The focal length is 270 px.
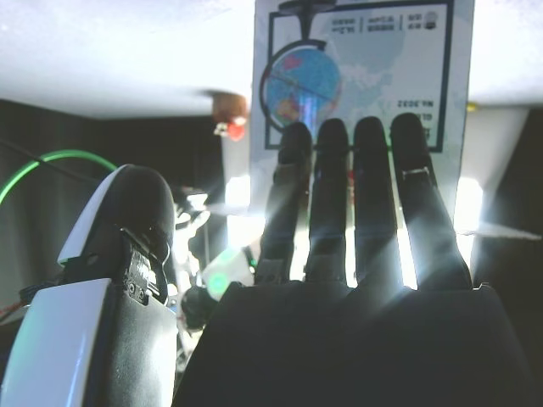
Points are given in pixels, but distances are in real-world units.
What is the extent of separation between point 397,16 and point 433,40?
0.027 meters

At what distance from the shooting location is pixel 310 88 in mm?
181

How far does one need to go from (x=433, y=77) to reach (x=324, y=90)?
0.227 feet

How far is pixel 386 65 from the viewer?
171 millimetres

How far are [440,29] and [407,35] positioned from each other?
20 mm

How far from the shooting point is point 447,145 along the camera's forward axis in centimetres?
17.0

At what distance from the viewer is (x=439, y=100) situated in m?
0.168

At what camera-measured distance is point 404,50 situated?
0.550ft

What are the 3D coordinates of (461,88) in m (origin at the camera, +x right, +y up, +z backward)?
(0.109, 0.074, -0.165)

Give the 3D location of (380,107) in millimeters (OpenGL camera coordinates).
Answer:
(60, 65, -174)

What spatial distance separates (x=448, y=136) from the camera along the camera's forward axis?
0.557ft

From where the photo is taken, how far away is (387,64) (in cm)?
17.0

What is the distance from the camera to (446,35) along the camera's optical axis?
0.162 m

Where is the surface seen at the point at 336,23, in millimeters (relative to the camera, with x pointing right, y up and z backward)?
(31, 121, -173)

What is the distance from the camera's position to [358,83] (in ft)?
0.574
